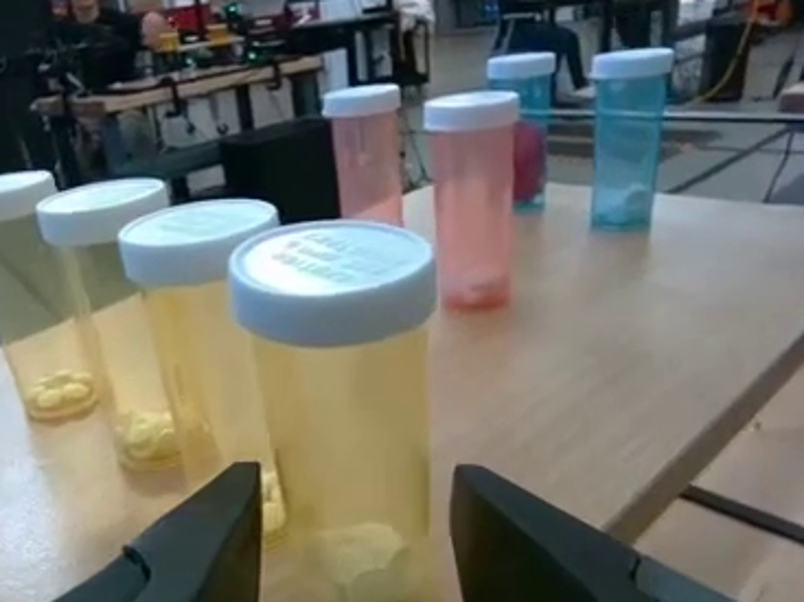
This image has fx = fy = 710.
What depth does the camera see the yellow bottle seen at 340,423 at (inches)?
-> 3 in.
